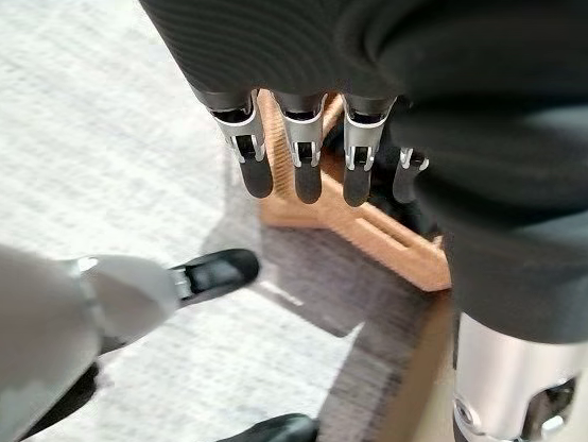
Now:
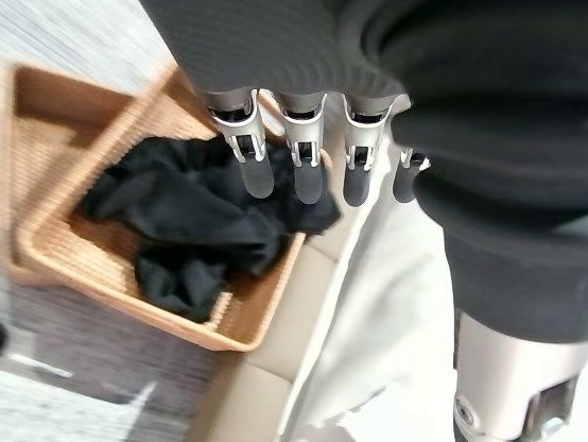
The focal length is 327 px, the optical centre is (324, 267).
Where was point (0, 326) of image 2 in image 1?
[256, 258]
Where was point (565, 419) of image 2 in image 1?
on the gripper
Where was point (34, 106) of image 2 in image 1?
hidden
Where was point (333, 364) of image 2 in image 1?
out of view
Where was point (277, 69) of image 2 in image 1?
on the gripper
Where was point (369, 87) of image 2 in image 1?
on the gripper
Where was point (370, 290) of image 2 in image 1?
out of view
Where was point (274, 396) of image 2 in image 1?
hidden
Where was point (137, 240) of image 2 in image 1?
hidden
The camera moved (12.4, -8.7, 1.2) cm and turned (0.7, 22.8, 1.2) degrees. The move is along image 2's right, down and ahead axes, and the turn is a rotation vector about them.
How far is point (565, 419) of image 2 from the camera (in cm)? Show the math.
Match in image 1: it moves with the camera, so can't triangulate
Estimated depth ~ 6.9 cm
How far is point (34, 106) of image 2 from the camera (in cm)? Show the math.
Match in image 1: hidden, so can't triangulate
Estimated depth ~ 47.6 cm
